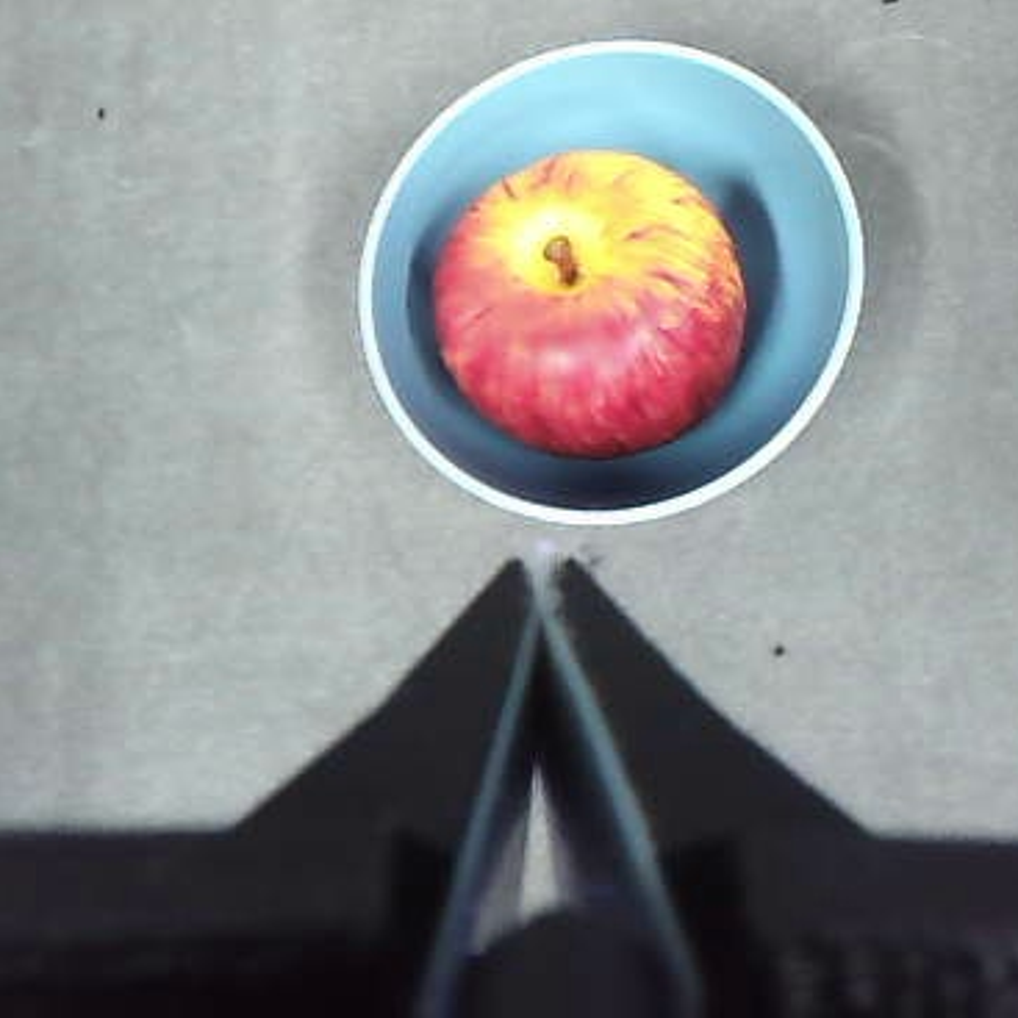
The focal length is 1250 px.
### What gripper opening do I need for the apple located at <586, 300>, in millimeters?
74 millimeters

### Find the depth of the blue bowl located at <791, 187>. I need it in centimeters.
30.9 centimeters

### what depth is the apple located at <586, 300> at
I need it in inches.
11.1 inches

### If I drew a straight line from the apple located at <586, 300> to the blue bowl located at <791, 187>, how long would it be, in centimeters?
6.5 centimeters

